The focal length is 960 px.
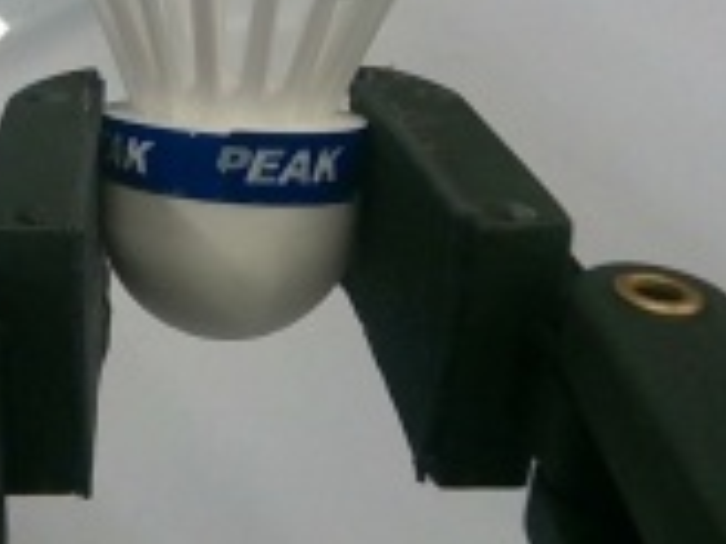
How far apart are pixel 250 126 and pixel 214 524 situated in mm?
160

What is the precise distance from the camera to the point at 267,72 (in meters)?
0.091

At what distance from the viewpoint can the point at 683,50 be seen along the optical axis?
1.039 feet

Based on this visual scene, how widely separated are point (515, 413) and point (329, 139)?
0.099 feet

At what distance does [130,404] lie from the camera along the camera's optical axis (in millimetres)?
242

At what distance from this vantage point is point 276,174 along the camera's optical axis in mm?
93

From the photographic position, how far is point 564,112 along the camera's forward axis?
11.81 inches

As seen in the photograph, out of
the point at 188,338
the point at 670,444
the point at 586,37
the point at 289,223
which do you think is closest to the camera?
the point at 670,444

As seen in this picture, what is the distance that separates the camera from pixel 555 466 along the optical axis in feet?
0.274

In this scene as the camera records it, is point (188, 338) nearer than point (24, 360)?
No

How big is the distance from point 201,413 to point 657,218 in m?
0.138

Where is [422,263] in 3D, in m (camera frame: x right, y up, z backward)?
(0.005, 0.001, -0.088)

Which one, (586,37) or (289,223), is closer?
(289,223)

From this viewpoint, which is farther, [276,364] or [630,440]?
[276,364]

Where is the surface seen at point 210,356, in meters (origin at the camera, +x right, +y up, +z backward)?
(-0.040, -0.022, -0.251)

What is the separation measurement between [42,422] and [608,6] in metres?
0.281

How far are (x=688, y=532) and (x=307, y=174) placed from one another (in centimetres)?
4.7

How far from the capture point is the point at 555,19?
1.037 feet

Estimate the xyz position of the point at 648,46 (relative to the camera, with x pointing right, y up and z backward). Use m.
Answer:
(0.086, 0.070, -0.316)

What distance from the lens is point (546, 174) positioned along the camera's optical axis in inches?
11.39

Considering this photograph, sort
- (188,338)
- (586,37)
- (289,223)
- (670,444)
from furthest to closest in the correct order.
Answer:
(586,37) > (188,338) > (289,223) > (670,444)

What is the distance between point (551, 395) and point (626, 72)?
0.244m

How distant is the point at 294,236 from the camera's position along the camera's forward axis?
96 mm
